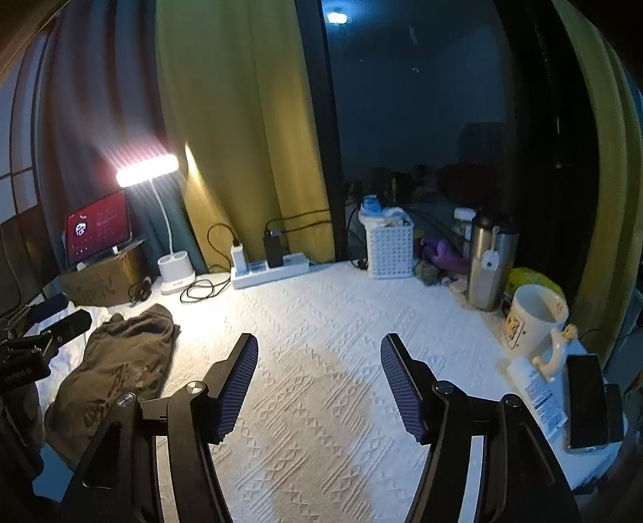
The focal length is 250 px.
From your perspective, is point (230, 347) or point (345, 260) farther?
point (345, 260)

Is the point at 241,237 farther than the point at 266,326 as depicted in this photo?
Yes

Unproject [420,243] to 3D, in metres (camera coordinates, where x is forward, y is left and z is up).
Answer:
(0.562, -0.242, 0.076)

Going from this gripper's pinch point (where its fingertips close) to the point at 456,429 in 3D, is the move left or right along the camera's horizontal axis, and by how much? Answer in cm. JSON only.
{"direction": "right", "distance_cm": 3.9}

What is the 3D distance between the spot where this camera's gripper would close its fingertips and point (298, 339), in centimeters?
27.5

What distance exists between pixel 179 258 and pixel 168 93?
418 mm

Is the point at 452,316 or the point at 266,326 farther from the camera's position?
the point at 266,326

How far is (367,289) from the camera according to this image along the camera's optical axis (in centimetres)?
49.5

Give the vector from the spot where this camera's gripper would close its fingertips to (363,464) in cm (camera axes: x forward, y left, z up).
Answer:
(7.3, -4.5, -16.2)

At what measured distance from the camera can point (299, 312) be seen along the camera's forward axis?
0.456 metres

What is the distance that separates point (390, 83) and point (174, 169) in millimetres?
552

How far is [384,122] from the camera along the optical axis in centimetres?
50.3

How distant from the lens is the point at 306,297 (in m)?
0.500

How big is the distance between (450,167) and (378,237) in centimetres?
34.3

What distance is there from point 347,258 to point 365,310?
0.700 ft

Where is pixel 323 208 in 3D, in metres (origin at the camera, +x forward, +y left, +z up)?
(0.530, -0.008, 0.146)

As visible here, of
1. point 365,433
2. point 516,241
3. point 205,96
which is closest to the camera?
point 365,433

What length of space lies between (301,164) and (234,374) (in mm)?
467

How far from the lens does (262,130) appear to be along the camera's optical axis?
1.534ft

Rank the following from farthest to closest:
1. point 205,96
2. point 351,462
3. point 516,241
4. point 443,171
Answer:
1. point 443,171
2. point 205,96
3. point 516,241
4. point 351,462

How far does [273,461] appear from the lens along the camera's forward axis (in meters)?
0.214

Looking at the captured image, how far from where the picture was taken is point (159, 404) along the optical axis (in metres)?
0.065

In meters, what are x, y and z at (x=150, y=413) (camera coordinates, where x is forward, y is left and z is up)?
(0.061, 0.059, -0.048)

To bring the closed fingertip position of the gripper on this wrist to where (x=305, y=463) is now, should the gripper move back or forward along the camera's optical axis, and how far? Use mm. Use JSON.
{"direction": "forward", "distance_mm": 82}

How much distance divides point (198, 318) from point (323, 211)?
35.3cm

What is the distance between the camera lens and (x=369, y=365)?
0.327 m

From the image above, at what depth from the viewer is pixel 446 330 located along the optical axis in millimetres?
354
